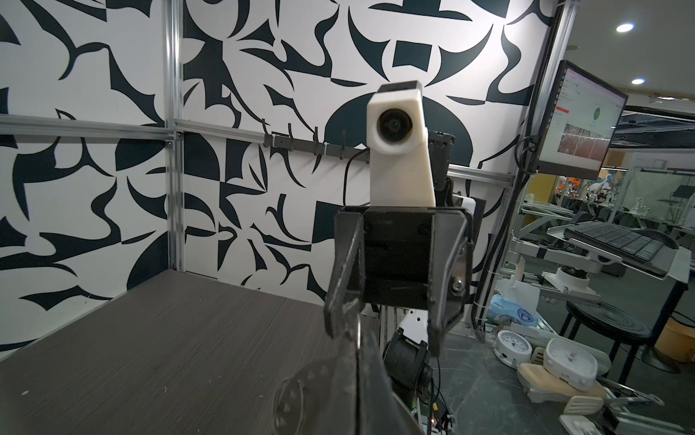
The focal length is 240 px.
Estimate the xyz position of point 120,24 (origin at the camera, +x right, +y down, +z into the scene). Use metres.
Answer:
(-0.572, -0.413, 0.585)

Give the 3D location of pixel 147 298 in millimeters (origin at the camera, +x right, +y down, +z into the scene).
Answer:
(-575, 232, 665)

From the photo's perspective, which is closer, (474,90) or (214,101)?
(474,90)

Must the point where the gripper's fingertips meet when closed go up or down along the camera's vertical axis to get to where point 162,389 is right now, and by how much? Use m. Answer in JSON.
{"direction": "down", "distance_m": 0.265}

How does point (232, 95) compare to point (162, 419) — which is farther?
point (232, 95)

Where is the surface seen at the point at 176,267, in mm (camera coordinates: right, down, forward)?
(-630, 194, 846)

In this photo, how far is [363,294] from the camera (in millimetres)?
179

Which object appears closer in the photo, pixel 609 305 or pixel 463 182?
pixel 463 182

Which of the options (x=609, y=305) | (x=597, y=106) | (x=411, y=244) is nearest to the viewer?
(x=411, y=244)

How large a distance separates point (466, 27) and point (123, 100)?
896 millimetres

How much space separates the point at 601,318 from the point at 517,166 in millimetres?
1122

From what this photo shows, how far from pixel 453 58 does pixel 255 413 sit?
0.86 meters

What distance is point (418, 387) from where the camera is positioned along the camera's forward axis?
0.43 meters

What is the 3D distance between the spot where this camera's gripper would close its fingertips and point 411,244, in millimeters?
91

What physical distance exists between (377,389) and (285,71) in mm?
785

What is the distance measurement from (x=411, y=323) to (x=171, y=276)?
76.2cm

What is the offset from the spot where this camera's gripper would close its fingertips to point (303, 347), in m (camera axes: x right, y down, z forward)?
(-0.130, 0.268, 0.498)

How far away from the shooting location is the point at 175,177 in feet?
2.58

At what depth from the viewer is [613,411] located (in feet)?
1.70

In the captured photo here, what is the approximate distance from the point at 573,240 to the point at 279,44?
2.786 ft

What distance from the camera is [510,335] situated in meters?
0.67

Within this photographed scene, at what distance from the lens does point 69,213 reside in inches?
21.76

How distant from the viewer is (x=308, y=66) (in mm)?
689

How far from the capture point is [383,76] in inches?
26.38

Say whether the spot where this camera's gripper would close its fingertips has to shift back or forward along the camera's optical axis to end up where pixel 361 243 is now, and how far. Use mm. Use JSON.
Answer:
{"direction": "forward", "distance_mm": 74}

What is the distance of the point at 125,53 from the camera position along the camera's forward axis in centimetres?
60.6

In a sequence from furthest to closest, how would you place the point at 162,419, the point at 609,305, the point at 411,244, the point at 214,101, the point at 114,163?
the point at 609,305 > the point at 214,101 > the point at 114,163 > the point at 162,419 > the point at 411,244
